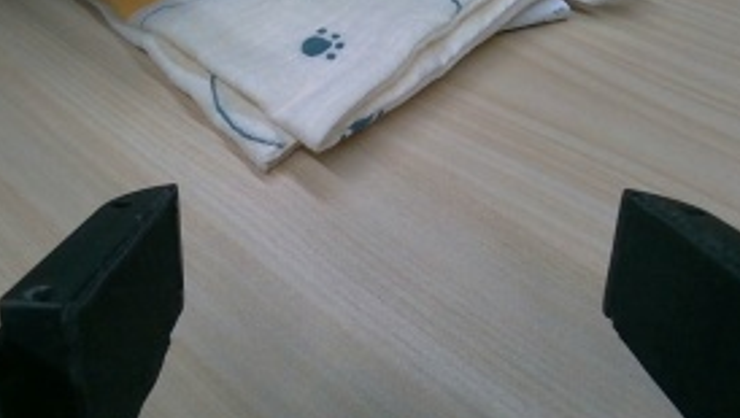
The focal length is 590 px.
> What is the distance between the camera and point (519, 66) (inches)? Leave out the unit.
7.9
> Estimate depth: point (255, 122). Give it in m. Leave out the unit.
0.171
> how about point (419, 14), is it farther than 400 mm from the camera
Nope
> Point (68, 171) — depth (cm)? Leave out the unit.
16.8
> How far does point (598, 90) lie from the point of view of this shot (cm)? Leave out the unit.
19.5
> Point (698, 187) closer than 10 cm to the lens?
Nope
